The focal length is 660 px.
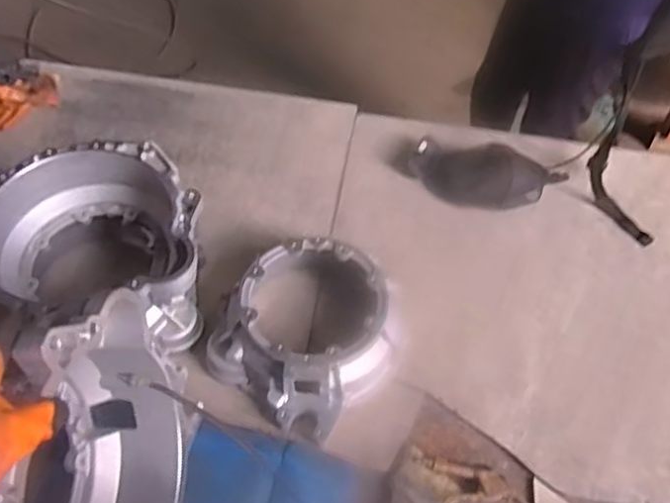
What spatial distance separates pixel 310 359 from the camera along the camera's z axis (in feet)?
3.473

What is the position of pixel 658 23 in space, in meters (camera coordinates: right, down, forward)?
(0.601, -0.421, 1.229)

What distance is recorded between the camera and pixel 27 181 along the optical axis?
1.127 m

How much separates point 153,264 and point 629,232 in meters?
0.973

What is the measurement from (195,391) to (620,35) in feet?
3.374

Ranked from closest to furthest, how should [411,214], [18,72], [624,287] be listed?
[624,287], [411,214], [18,72]

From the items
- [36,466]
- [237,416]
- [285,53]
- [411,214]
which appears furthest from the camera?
[285,53]

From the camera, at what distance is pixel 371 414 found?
3.672 feet

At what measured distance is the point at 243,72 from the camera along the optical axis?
2.357 metres

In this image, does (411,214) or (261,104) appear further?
(261,104)

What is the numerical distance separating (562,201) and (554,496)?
62.9 cm

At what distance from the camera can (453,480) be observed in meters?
1.071

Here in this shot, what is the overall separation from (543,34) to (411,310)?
0.611m

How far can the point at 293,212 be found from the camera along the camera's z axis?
1421mm

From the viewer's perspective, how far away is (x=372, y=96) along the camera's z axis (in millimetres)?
2408

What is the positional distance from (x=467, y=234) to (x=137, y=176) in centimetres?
66.7

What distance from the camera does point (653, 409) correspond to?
3.832 ft

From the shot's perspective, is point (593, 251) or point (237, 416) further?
point (593, 251)

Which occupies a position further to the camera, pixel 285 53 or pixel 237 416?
pixel 285 53

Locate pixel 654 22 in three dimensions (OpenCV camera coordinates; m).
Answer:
(0.593, -0.423, 1.228)

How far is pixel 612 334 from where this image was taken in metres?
1.240

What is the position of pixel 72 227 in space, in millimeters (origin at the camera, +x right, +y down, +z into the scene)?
(-471, -42, 1216)

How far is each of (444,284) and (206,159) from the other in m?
0.596
